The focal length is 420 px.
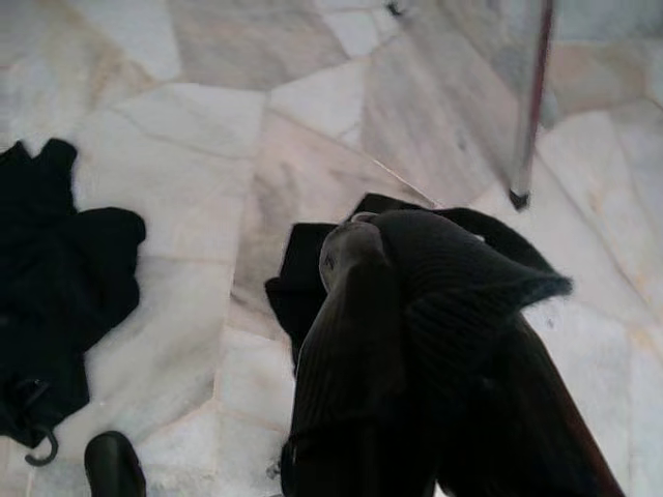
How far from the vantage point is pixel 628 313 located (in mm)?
681

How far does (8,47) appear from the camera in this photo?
79.9cm

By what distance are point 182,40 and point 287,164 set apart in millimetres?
325

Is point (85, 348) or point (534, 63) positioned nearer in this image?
point (534, 63)

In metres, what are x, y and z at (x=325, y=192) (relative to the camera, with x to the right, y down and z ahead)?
(-0.013, -0.086, 0.708)

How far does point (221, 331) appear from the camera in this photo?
25.74 inches

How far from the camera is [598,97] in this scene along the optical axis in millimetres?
773

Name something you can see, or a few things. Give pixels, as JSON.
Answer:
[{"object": "black knit garment", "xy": [466, 280]}]

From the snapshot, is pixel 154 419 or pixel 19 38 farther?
pixel 19 38

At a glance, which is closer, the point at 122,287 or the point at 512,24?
the point at 122,287

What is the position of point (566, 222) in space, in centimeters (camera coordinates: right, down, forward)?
(39.2, -3.6, 70.8)

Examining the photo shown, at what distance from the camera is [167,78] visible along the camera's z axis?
2.504 feet

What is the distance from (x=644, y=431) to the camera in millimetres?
647

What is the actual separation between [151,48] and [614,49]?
877 millimetres

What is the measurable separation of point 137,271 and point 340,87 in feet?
1.53

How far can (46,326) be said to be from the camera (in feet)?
2.04

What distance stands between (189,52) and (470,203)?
579 mm

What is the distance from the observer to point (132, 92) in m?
0.76
